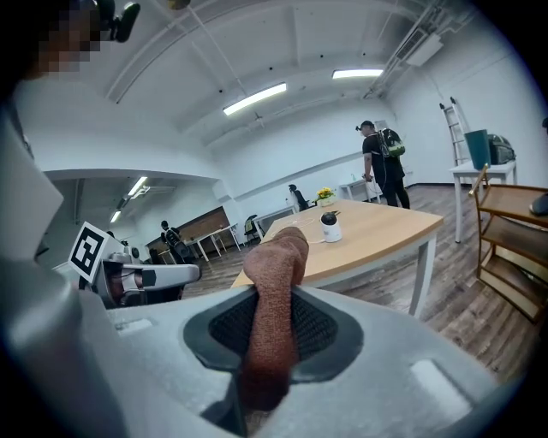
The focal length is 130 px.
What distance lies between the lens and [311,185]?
11.133 ft

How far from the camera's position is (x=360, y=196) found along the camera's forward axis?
127.53 inches

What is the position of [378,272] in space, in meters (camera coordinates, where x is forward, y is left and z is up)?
(1.018, -0.999, -0.503)

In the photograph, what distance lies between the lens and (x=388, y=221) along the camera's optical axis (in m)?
0.42

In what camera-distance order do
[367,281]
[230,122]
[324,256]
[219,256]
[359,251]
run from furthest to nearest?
1. [219,256]
2. [230,122]
3. [367,281]
4. [324,256]
5. [359,251]

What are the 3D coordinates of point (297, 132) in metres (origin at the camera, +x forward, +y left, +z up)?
(3.069, -0.596, 2.401)

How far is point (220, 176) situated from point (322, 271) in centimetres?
386.5

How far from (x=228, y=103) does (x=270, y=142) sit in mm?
1464

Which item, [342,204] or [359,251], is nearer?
[359,251]

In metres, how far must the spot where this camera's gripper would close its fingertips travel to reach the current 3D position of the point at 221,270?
2.88

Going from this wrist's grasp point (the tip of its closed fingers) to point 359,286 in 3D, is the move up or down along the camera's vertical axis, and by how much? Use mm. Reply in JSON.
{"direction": "down", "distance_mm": 547}

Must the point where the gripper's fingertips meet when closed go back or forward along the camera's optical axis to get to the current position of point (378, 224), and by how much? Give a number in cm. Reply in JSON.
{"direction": "forward", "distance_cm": 33.4}

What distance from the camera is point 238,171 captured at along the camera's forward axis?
3.48 m

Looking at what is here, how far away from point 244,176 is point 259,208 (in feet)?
3.31

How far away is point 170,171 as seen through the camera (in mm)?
1894

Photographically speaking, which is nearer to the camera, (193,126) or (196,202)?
(193,126)

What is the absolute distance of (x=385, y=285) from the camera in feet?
2.75

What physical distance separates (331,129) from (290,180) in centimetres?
185.9

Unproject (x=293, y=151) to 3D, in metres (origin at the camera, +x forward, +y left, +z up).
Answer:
(3.206, -0.477, 1.853)

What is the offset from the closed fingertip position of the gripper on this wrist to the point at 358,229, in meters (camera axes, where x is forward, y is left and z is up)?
(0.376, -0.350, 0.017)

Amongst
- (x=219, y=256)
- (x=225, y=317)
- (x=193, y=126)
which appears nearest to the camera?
(x=225, y=317)

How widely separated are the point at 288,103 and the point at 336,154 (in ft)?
6.04

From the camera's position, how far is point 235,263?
105.10 inches

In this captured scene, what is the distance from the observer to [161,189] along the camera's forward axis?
3.36m

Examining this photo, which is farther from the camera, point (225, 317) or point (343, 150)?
point (343, 150)

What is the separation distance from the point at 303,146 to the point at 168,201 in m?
4.94

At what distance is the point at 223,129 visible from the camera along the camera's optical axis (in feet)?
9.49
